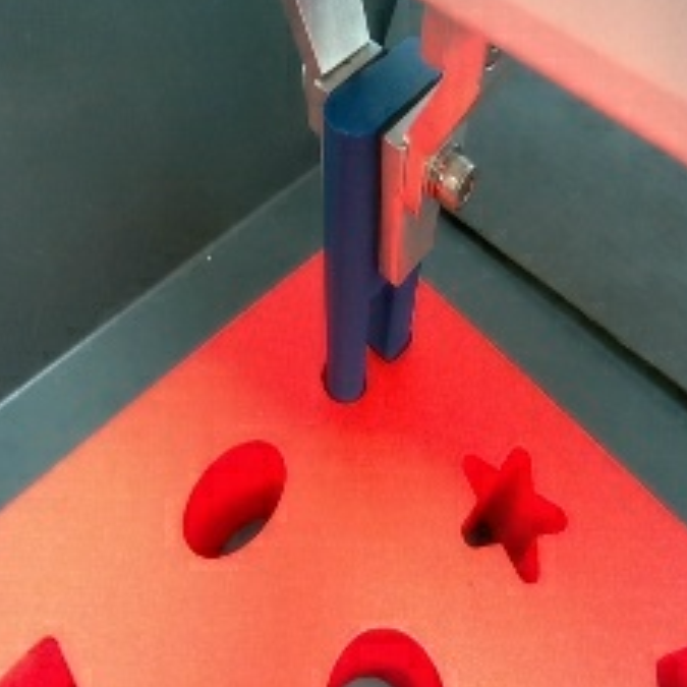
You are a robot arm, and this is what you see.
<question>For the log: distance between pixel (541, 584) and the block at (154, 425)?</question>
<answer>138 mm</answer>
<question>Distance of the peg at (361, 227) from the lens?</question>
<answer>132 mm</answer>
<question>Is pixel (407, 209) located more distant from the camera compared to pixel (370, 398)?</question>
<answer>No</answer>
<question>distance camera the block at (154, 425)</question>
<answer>173 mm</answer>
